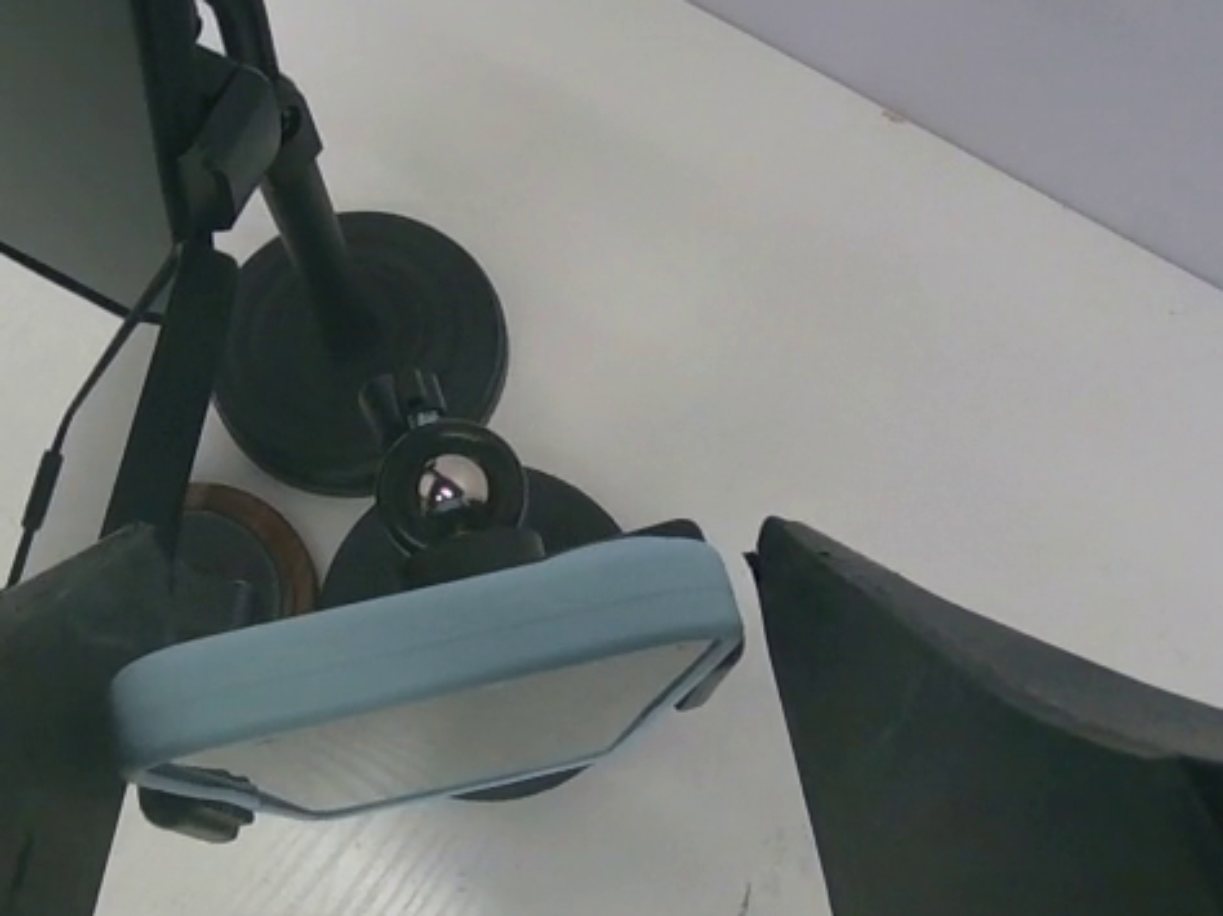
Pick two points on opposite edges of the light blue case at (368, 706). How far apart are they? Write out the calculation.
Physical size ≈ 7.0 cm
Edge pixels: (121, 765), (739, 619)
Apparent size = √((739 − 121)² + (765 − 619)²) = 635 px
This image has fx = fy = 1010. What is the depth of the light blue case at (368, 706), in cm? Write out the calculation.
Depth = focal length × physical size / apparent size = 1010 × 7.0 / 635 = 11.1 cm
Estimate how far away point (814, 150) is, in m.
0.408
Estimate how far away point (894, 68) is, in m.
0.396
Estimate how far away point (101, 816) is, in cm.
12.4
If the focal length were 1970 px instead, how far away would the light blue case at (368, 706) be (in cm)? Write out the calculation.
Depth = focal length × physical size / apparent size = 1970 × 7.0 / 635 = 21.7 cm
